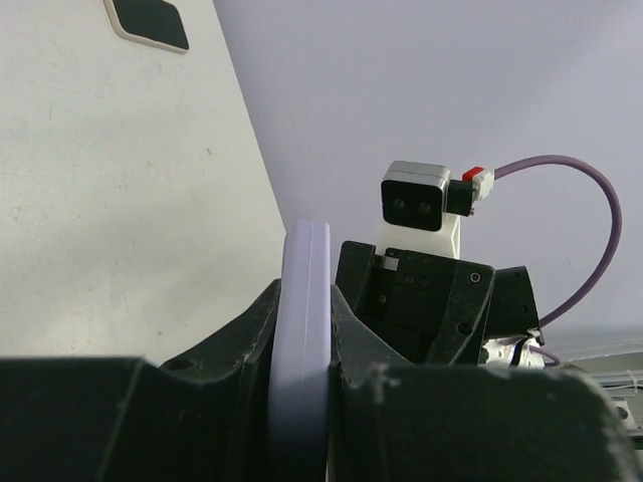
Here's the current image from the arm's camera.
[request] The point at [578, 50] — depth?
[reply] Approximately 0.668 metres
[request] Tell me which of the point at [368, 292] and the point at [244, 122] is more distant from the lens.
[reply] The point at [244, 122]
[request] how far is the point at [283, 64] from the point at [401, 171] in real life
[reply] Approximately 0.631 metres
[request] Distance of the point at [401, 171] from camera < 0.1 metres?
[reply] No
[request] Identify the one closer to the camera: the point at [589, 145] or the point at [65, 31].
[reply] The point at [65, 31]
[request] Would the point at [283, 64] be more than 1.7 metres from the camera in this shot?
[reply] No
